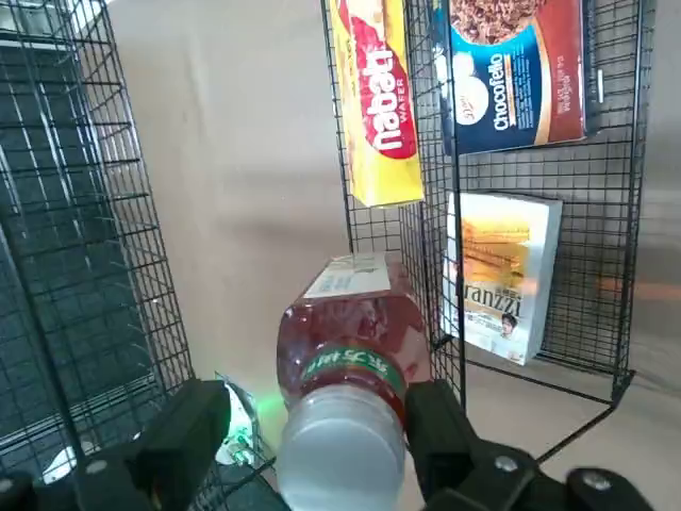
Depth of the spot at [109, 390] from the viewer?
It's about 151 cm away.
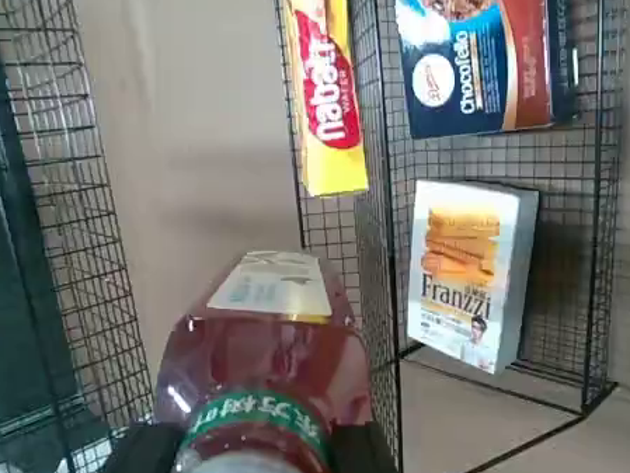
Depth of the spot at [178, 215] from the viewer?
It's about 92 cm away.
